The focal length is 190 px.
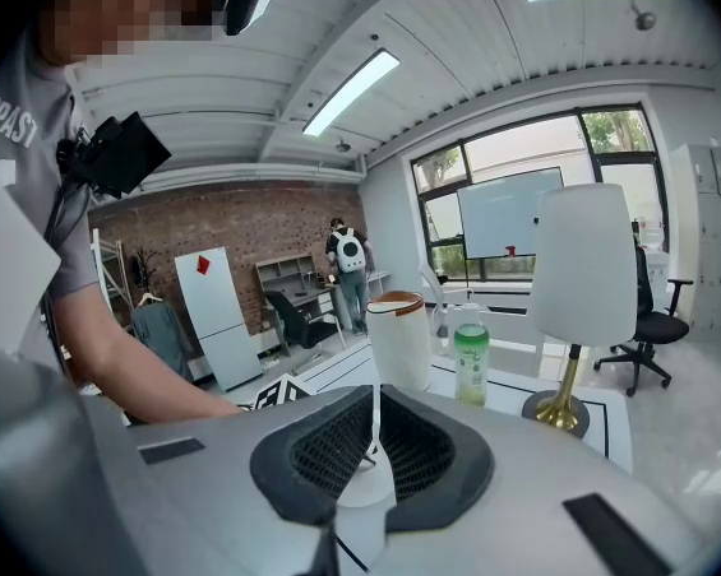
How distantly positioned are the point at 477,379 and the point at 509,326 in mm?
406

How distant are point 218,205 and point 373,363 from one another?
2877mm

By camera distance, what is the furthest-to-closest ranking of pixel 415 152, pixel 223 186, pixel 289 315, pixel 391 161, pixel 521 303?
pixel 391 161
pixel 415 152
pixel 223 186
pixel 521 303
pixel 289 315

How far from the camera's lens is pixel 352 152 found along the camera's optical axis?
2.98 metres

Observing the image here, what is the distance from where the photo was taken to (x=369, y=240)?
153.81 inches

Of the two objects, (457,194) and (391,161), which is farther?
(391,161)

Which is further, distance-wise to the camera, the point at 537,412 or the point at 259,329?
the point at 259,329

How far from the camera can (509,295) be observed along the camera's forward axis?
6.836 ft

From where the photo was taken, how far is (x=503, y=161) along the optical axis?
2006mm

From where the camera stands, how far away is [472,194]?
1.94 metres

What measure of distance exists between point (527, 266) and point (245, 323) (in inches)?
158.21

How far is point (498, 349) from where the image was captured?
0.61m

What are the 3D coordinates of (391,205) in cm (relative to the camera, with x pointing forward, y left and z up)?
(330.6, -54.0, 149.4)

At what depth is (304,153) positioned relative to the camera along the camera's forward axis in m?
2.71

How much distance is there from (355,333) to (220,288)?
1.84 meters

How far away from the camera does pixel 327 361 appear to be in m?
0.66

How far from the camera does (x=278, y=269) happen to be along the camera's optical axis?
269.2 centimetres

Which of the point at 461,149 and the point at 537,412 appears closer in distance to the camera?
the point at 537,412

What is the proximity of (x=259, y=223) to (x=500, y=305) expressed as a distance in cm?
356.1

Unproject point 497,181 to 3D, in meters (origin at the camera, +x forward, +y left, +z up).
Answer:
(1.698, -1.503, 1.207)

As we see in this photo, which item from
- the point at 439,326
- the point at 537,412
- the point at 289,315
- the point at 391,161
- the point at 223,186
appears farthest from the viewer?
the point at 391,161

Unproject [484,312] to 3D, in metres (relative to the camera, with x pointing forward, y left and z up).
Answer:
(0.623, -0.453, -0.091)

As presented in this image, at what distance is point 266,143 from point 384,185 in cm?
209.4
